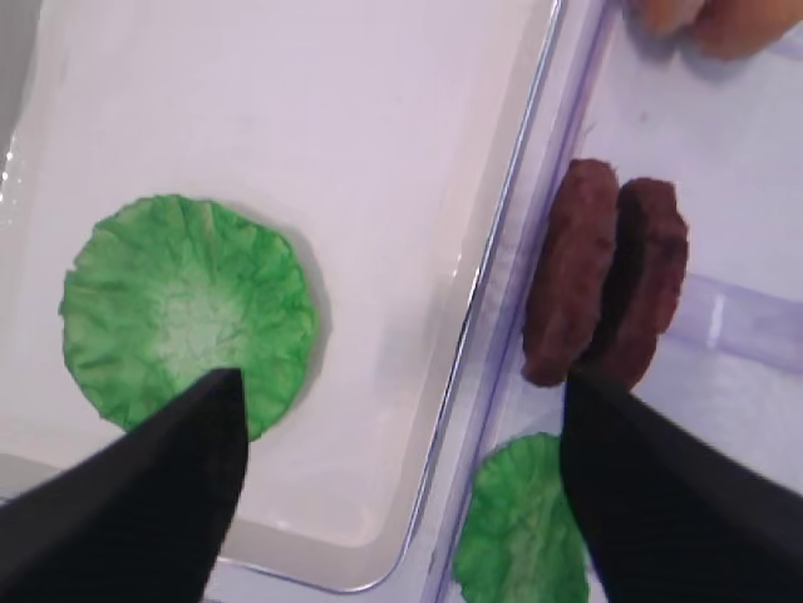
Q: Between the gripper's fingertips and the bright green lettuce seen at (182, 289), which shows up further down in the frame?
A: the gripper's fingertips
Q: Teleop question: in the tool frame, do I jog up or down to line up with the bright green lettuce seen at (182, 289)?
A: down
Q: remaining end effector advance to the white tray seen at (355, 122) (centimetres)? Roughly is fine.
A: about 21cm
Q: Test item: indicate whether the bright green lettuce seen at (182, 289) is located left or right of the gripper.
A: left
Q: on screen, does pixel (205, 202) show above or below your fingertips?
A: above
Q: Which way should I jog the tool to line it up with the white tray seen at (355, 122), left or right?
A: left
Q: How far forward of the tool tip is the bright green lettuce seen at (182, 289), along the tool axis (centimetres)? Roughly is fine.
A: about 17cm
